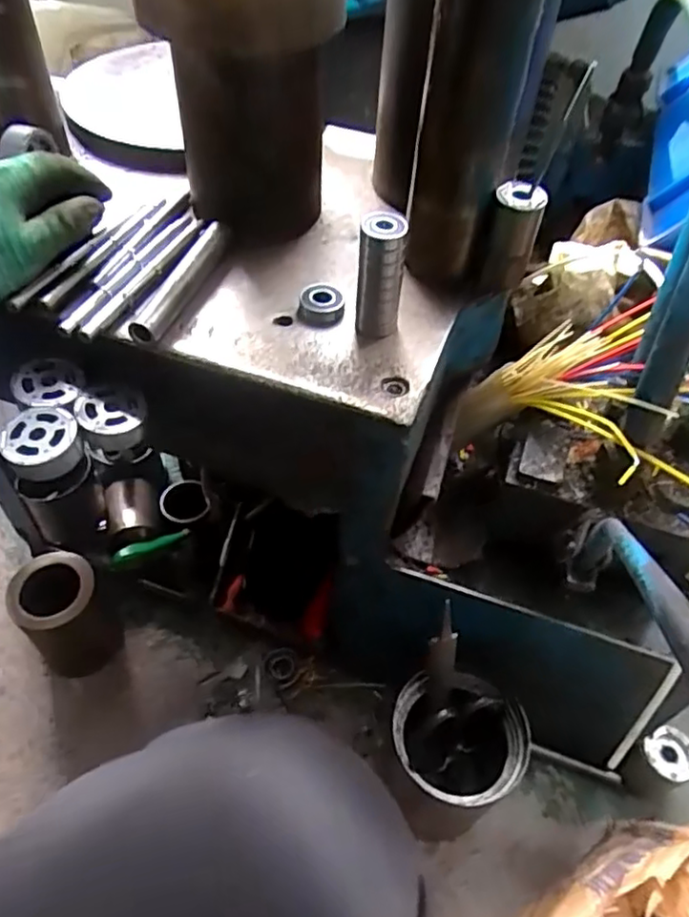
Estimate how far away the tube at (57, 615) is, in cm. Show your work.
Opposite edges: (27, 562), (107, 664)
True size: about 14.5 cm
Apparent size = sqrt((107 - 27)^2 + (664 - 562)^2) = 130 px
Focal length: about 650 px
Depth = focal length * true size / apparent size = 650 * 14.5 / 130 = 72.5 cm
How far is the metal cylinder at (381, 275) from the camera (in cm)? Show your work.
Opposite edges: (382, 210), (375, 341)
True size: about 9.3 cm
Apparent size = sqrt((382 - 375)^2 + (341 - 210)^2) = 131 px
Depth = focal length * true size / apparent size = 650 * 9.3 / 131 = 46.1 cm
